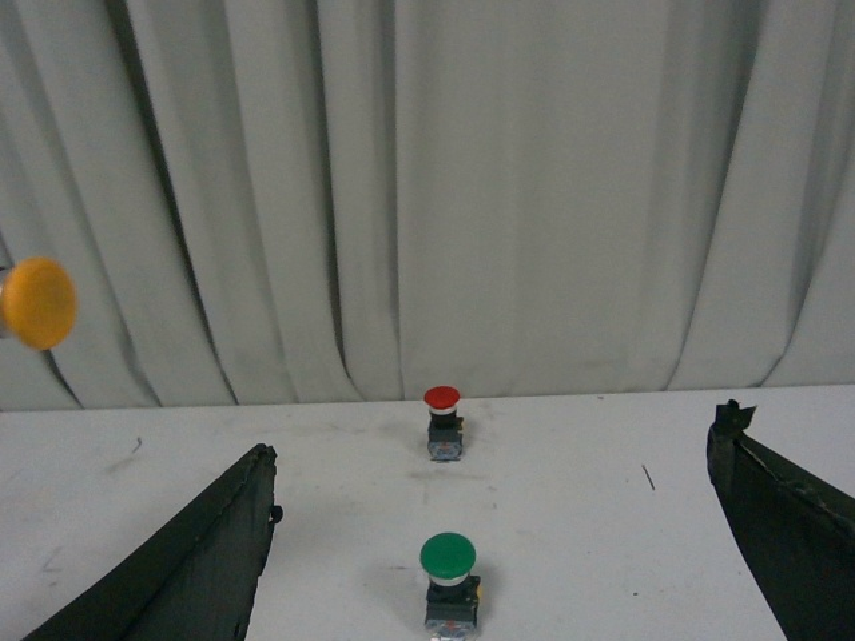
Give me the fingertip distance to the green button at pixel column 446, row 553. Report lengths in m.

The gap is 0.286m.

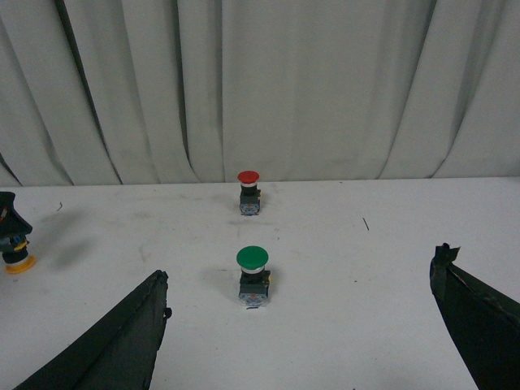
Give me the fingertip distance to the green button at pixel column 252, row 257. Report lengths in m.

The gap is 0.282m.

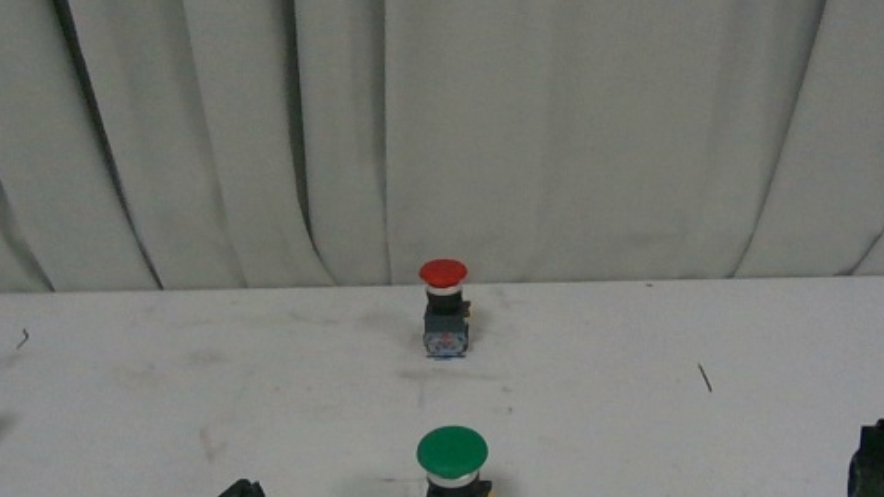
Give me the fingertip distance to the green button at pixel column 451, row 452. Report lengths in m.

The gap is 0.284m.

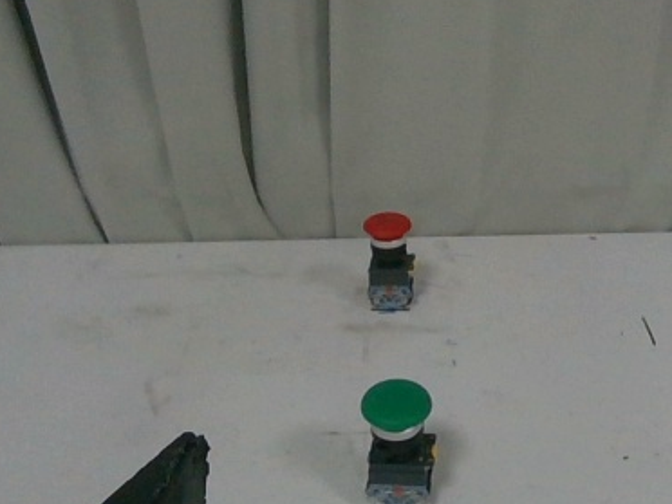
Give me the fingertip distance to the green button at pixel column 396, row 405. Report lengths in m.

The gap is 0.282m.

